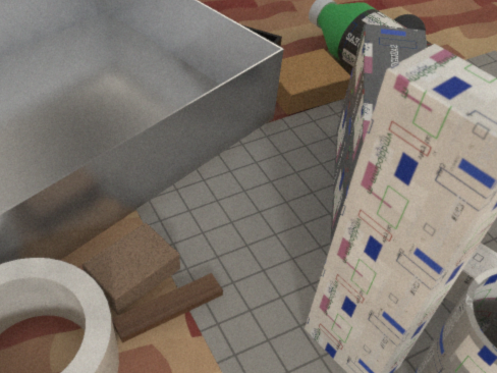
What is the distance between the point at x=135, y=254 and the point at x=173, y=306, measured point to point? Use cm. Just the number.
5
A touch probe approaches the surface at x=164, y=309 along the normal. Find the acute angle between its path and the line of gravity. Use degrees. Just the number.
0
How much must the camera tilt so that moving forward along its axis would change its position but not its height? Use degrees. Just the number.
47
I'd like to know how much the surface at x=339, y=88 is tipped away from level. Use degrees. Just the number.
90
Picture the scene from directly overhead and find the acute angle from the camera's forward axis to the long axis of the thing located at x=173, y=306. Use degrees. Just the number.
53
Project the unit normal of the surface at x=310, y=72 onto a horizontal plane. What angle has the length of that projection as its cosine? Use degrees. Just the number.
90
